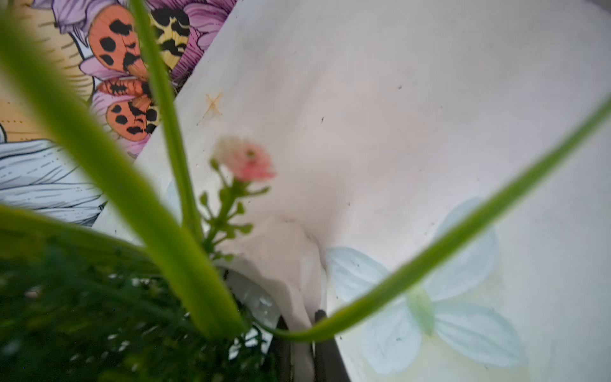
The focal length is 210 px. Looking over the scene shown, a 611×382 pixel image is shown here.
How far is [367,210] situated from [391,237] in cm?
2.4

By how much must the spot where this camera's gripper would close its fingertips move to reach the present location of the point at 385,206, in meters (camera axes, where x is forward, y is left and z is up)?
(0.057, -0.060, 0.045)

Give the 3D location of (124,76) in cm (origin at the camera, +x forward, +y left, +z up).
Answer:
(22.9, 18.8, 12.1)

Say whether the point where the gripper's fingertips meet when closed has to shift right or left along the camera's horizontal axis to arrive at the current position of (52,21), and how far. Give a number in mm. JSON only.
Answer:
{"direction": "left", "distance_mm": 203}

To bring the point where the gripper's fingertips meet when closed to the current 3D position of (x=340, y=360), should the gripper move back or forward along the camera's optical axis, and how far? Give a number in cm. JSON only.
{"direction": "back", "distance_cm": 2.8}

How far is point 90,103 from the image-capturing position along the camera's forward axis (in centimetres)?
22.9

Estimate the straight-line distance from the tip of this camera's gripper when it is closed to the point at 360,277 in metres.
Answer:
0.073

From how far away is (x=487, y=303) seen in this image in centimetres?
12.5

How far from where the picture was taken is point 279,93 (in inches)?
8.05

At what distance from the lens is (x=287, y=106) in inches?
7.87

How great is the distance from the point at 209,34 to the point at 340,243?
260 millimetres

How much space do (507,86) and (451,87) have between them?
0.097ft

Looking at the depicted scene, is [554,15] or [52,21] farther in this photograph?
[52,21]

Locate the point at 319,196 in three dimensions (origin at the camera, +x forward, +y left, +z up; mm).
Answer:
(176, -16, 1)

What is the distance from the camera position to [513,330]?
119mm

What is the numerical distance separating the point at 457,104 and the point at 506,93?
0.085 feet

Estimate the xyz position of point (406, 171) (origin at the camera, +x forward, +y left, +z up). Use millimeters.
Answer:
(149, -74, 17)

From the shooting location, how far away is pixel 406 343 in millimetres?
140

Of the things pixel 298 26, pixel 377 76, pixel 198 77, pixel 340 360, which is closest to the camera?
pixel 340 360

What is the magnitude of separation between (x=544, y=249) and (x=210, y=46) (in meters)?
0.336

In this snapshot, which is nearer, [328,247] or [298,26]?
[328,247]

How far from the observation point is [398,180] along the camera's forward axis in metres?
0.150

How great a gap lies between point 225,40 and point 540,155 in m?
0.289

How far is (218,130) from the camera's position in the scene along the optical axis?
0.236 metres

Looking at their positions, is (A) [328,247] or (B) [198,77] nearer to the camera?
(A) [328,247]

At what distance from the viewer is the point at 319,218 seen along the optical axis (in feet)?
0.571

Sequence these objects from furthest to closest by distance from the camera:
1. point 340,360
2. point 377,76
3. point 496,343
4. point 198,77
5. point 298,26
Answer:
point 198,77 → point 298,26 → point 377,76 → point 496,343 → point 340,360
